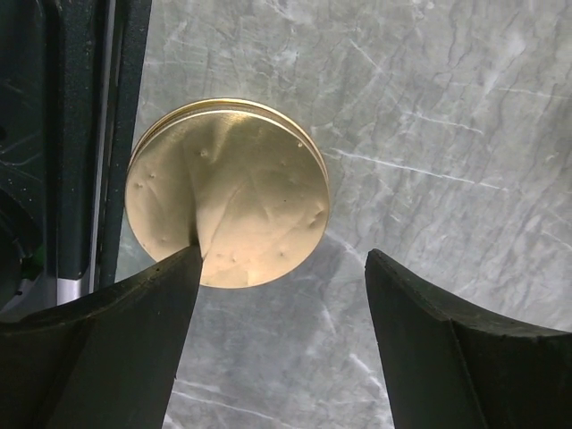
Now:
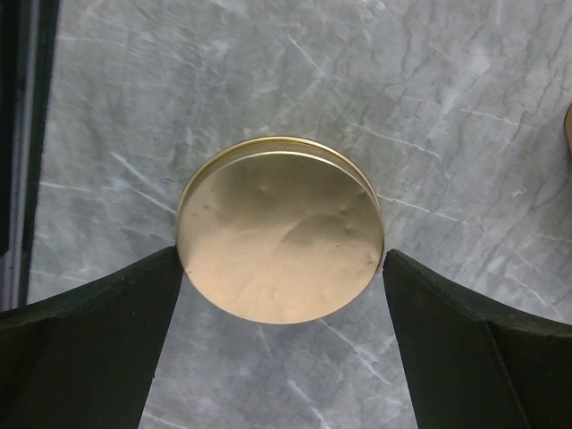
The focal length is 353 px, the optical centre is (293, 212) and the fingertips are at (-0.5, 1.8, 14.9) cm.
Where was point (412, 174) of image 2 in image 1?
[458, 151]
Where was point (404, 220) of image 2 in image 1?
[452, 193]
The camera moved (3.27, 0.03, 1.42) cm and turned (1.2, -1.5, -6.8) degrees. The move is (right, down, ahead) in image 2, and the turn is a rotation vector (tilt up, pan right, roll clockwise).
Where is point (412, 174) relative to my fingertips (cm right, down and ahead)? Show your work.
In image 1: (458, 151)
Lens distortion: small
Without the rotation = (458, 151) rotated by (-1.2, 1.5, 6.8) degrees = (475, 179)
Shift in x = 475 - 412 = 63 px
Pixels from centre = 475 - 293 = 182 px
Depth = (focal length * move right - pixels from centre * move ahead) / shift = (353 * 3.27 - 182 * 1.42) / 63 = (1154.31 - 258.44) / 63 = 895.87 / 63 = 14.2 cm
Right of the camera = (x - centre x) * depth / focal length = (412 - 293) * 14.2 / 353 = 4.8 cm
Down from the camera = (y - centre y) * depth / focal length = (174 - 212) * 14.2 / 353 = -1.5 cm
Offset = (right, down, depth) - fingertips = (4.8, -1.5, 14.2) - (-0.5, 1.8, 14.9) = (5.3, -3.3, -0.7) cm
Is that point where the fingertips would close? no
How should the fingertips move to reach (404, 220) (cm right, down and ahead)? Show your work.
In image 1: (452, 193)
Lens distortion: small
Without the rotation = (452, 193) rotated by (-1.2, 1.5, 6.8) degrees = (464, 220)
Shift in x = 464 - 404 = 60 px
Pixels from centre = 464 - 293 = 171 px
Depth = (focal length * move right - pixels from centre * move ahead) / shift = (353 * 3.27 - 171 * 1.42) / 60 = (1154.31 - 242.82) / 60 = 911.49 / 60 = 15.2 cm
Right of the camera = (x - centre x) * depth / focal length = (404 - 293) * 15.2 / 353 = 4.8 cm
Down from the camera = (y - centre y) * depth / focal length = (220 - 212) * 15.2 / 353 = 0.3 cm
Offset = (right, down, depth) - fingertips = (4.8, 0.3, 15.2) - (-0.5, 1.8, 14.9) = (5.3, -1.5, 0.3) cm
Is that point where the fingertips would close? no
